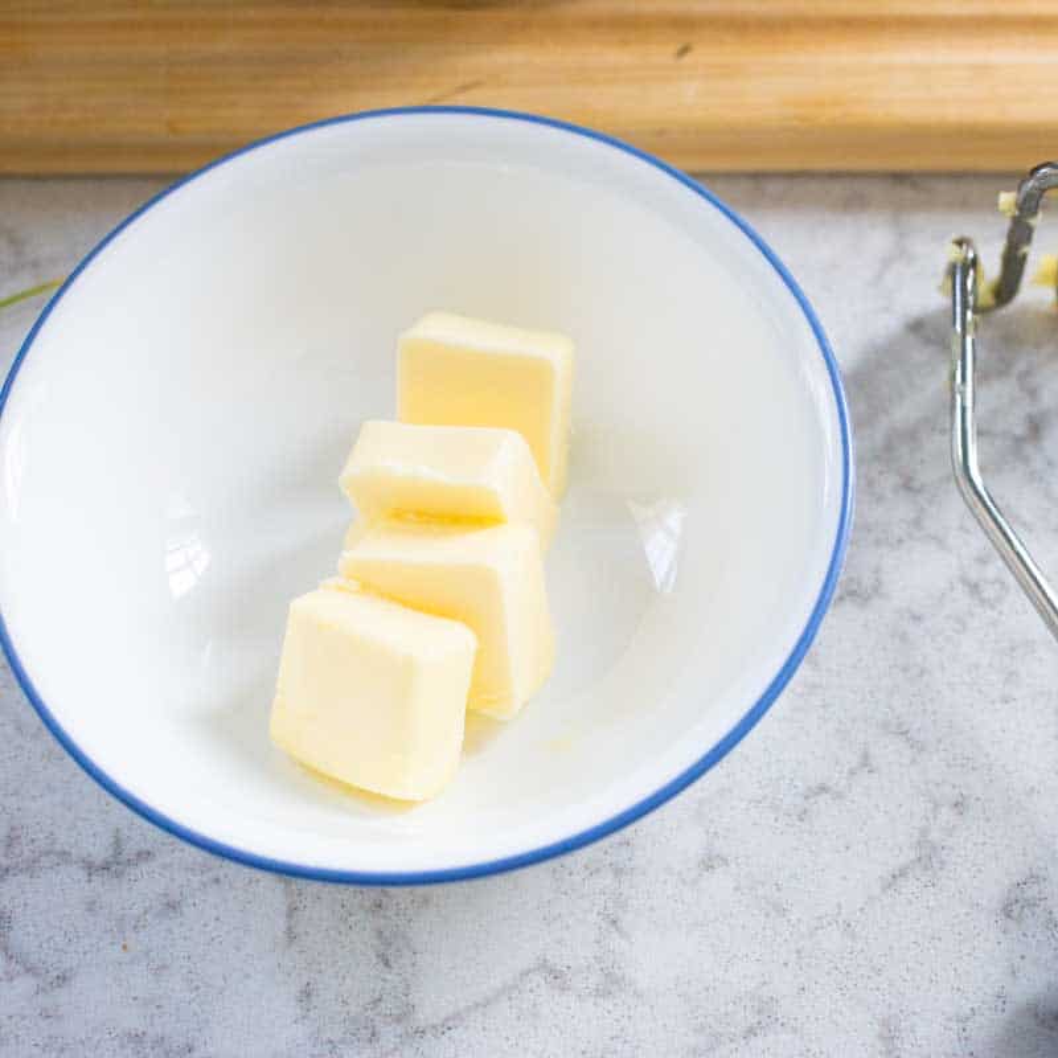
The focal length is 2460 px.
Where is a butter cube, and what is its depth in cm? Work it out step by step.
Position in the image: (445, 476)
Edge pixels: (344, 467), (545, 487)
Size in pixels = sqrt((545 - 344)**2 + (487 - 467)**2) = 202 px
Actual size ~ 4.1 cm
Distance from the camera = focal length * actual size / size in pixels = 2460 * 4.1 / 202 = 49.9 cm
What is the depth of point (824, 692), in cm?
53.1
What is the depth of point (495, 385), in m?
0.522
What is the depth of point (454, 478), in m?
0.501
